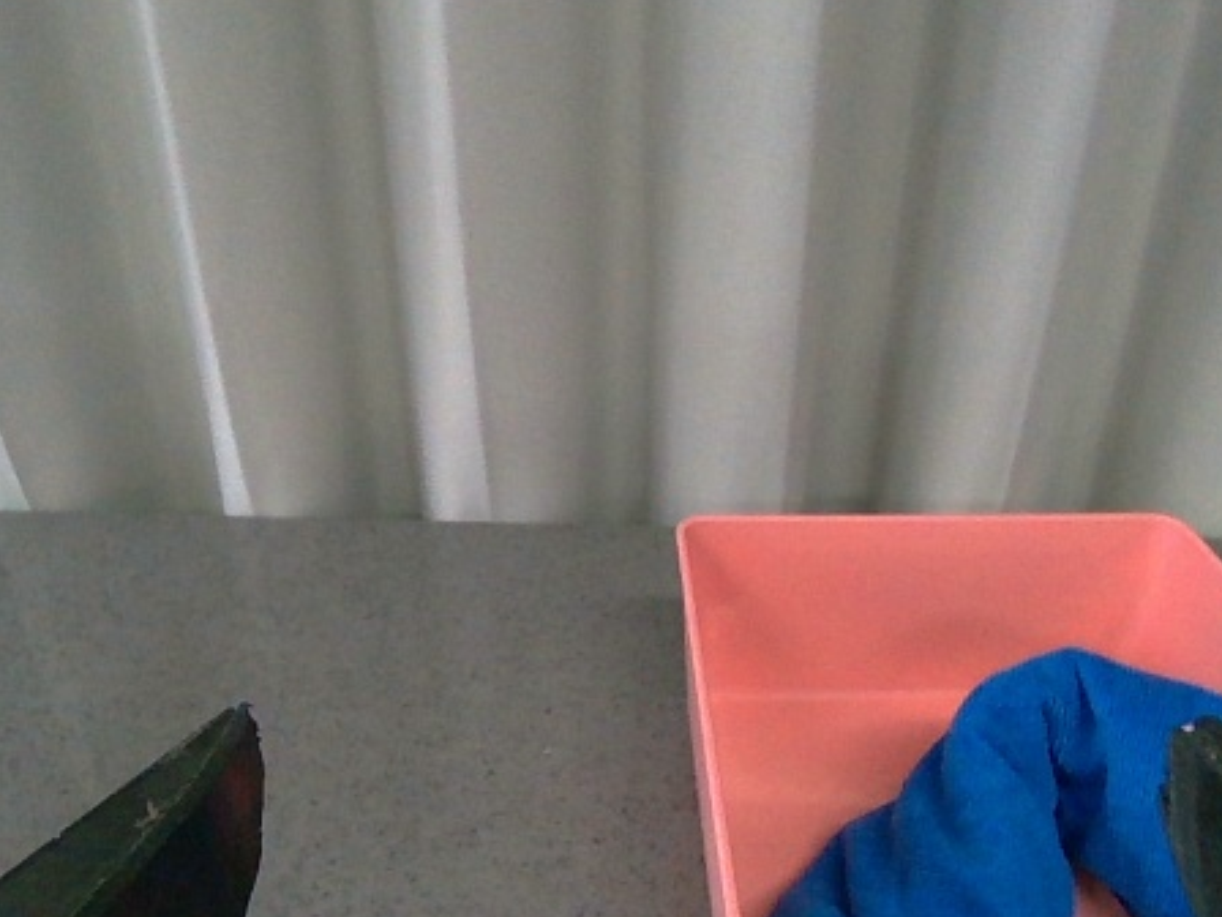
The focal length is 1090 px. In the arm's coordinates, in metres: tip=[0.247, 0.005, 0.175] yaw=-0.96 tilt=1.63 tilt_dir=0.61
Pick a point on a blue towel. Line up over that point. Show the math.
Blue towel: pixel (977, 912)
Spot straight below the gripper: below the picture
Gap right in the picture ≈ 0.107 m
Gap up in the picture ≈ 0.175 m
Picture right, in the arm's axes = (cos(yaw), sin(yaw)) = (cos(-0.96), sin(-0.96)) = (0.574, -0.819)
Picture up, in the arm's axes = (-sin(yaw), cos(yaw)) = (0.819, 0.574)
Move = gap right · picture right + gap up · picture up = 0.107 · (0.574, -0.819) + 0.175 · (0.819, 0.574) = (0.205, 0.013) m
Goal = tip + move = (0.247, 0.005) + (0.205, 0.013) = (0.452, 0.018) m
Distance to move = √(0.205² + 0.013²) = 0.205 m
Lined up to begin with (within 0.02 m)? 0.205 ≥ 0.02, so no
